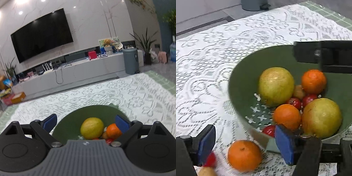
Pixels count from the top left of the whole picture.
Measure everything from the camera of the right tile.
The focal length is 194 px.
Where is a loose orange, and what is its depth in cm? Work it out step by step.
Pixel: (244, 156)
Edge pixels: (226, 156), (262, 156)
Size in pixels = 262 - 226 = 36 px
True size ≈ 5.0 cm
Depth = focal length · true size / size in pixels = 194 · 5.0 / 36 = 26.9 cm
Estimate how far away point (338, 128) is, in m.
0.254
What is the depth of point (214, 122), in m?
0.329
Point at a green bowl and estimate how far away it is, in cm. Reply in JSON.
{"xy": [241, 75], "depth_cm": 31.6}
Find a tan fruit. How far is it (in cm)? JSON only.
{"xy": [207, 175], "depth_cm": 23.8}
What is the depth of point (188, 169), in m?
0.072
